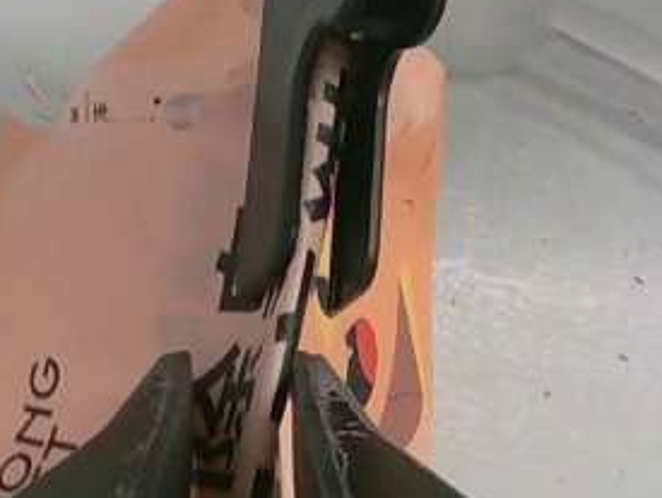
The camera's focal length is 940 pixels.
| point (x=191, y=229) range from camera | 0.173 m |
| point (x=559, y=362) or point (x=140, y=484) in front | Point (x=140, y=484) |
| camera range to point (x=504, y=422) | 0.331 m |
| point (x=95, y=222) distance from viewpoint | 0.184 m |
